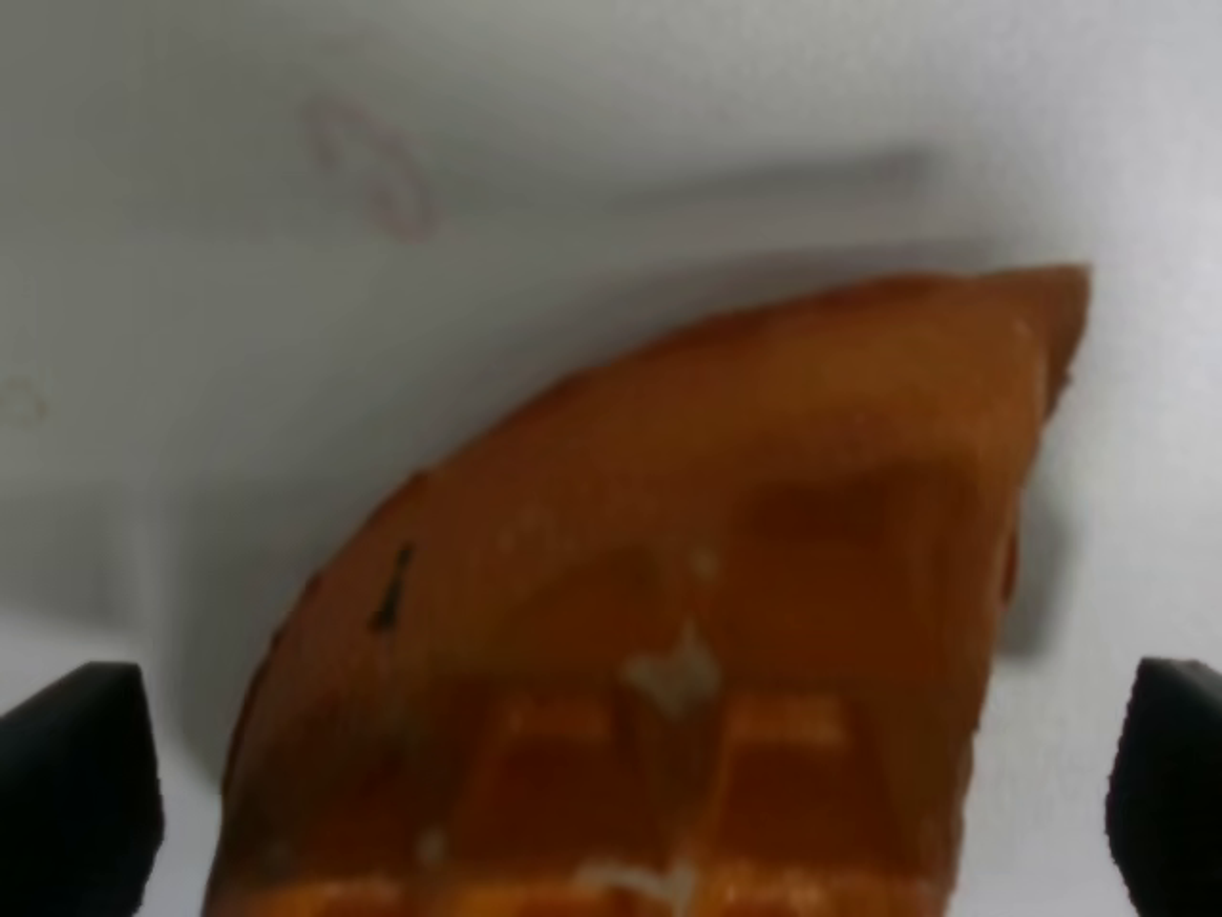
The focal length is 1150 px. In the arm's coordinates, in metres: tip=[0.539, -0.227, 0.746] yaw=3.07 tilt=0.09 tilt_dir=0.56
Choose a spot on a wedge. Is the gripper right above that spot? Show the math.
Wedge: pixel (688, 633)
Where the gripper would land: (650, 760)
Offset right in the image ≈ 0.003 m
Offset up in the image ≈ 0.023 m
Image right, in the arm's axes = (cos(yaw), sin(yaw)) = (cos(3.07), sin(3.07)) = (-0.997, 0.072)
Image up, in the arm's axes = (-sin(yaw), cos(yaw)) = (-0.072, -0.997)
Move = offset right × image right + offset up × image up = 0.003 × (-0.997, 0.072) + 0.023 × (-0.072, -0.997) = (-0.005, -0.023) m
Goal = tip + move = (0.539, -0.227) + (-0.005, -0.023) = (0.534, -0.250) m
Distance to move = √((-0.005)² + (-0.023)²) = 0.024 m
Lined up (within 0.02 m)? 0.024 ≥ 0.02, so no
